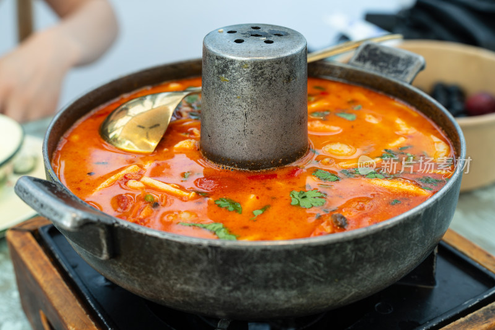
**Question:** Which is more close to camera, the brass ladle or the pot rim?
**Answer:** The pot rim

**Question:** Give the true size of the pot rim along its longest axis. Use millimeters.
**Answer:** 233 mm

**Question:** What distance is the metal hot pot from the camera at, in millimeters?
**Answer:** 424 mm

